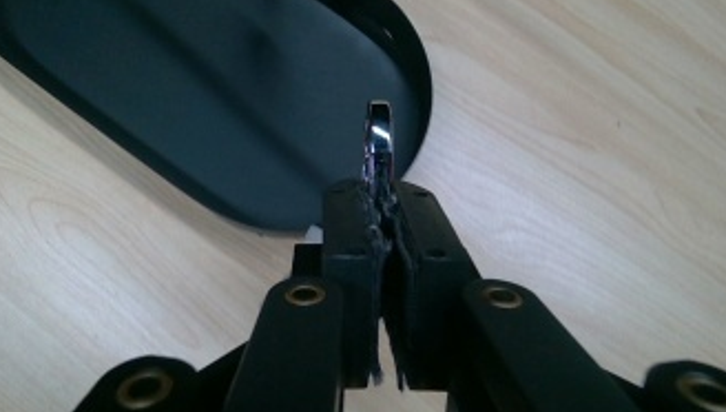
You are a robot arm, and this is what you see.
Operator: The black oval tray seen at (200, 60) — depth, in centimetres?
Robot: Approximately 27.9 cm.
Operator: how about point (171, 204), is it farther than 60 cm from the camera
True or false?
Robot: False
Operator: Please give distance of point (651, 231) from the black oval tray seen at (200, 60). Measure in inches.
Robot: It's about 11.2 in.
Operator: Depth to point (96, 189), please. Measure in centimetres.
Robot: It's 26.1 cm away.
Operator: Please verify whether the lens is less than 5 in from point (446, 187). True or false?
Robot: False
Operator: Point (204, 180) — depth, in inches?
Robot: Around 10.5 in.
